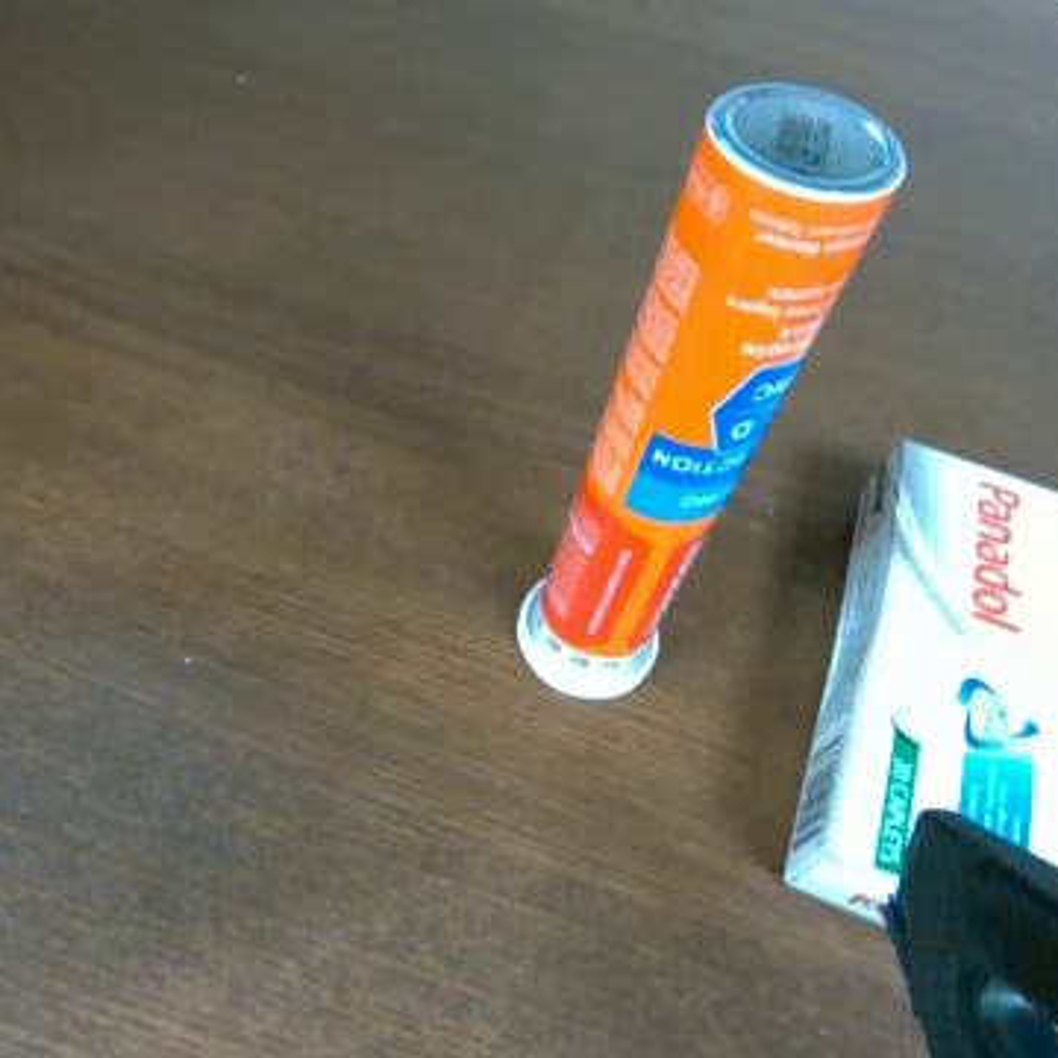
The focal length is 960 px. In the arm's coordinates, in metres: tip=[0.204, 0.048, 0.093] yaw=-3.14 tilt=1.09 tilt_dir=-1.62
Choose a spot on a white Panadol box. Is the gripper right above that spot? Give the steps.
White Panadol box: at (956, 721)
Where the gripper would land: (382, 1041)
Offset right in the picture ≈ 0.119 m
Offset up in the picture ≈ 0.061 m
Picture right, in the arm's axes = (cos(yaw), sin(yaw)) = (cos(-3.14), sin(-3.14)) = (-1.000, -0.002)
Picture up, in the arm's axes = (-sin(yaw), cos(yaw)) = (0.002, -1.000)
Move = offset right · picture right + offset up · picture up = 0.119 · (-1.000, -0.002) + 0.061 · (0.002, -1.000) = (-0.119, -0.061) m
Target = tip + move = (0.204, 0.048) + (-0.119, -0.061) = (0.085, -0.013) m
Length of the move = √((-0.119)² + (-0.061)²) = 0.134 m
Lined up (within 0.02 m)? 0.134 ≥ 0.02, so no
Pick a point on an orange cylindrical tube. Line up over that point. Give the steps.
Orange cylindrical tube: at (800, 163)
Where the gripper would land: (382, 1041)
Offset right in the picture ≈ 0.046 m
Offset up in the picture ≈ 0.089 m
Picture right, in the arm's axes = (cos(yaw), sin(yaw)) = (cos(-3.14), sin(-3.14)) = (-1.000, -0.002)
Picture up, in the arm's axes = (-sin(yaw), cos(yaw)) = (0.002, -1.000)
Move = offset right · picture right + offset up · picture up = 0.046 · (-1.000, -0.002) + 0.089 · (0.002, -1.000) = (-0.046, -0.089) m
Target = tip + move = (0.204, 0.048) + (-0.046, -0.089) = (0.158, -0.041) m
Length of the move = √((-0.046)² + (-0.089)²) = 0.100 m
Lined up before moving (within 0.02 m)? 0.100 ≥ 0.02, so no
